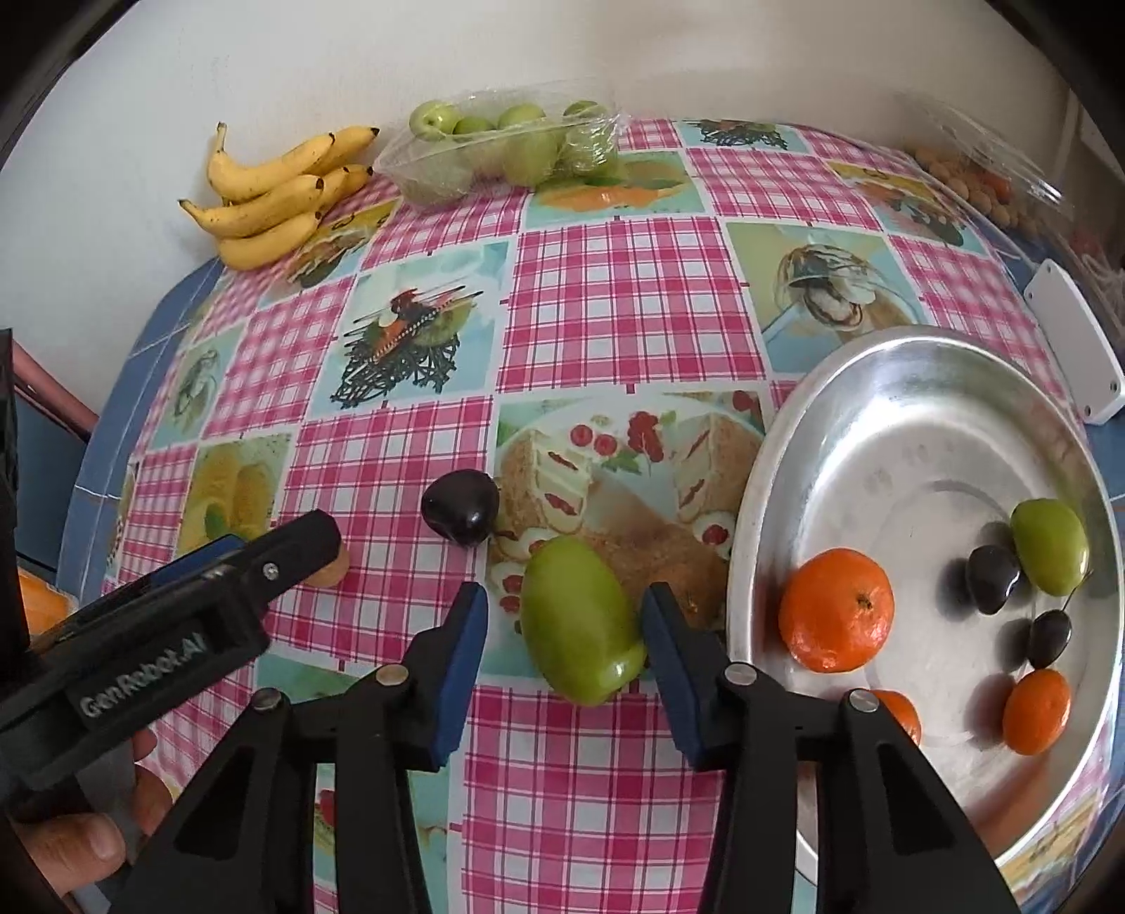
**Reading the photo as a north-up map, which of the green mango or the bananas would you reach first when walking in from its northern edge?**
the bananas

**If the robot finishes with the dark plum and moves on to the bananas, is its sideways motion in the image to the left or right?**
left

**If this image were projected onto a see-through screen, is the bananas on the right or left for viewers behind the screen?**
right

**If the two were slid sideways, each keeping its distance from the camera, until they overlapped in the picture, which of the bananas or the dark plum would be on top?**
the dark plum

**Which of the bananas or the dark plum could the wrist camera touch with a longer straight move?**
the bananas

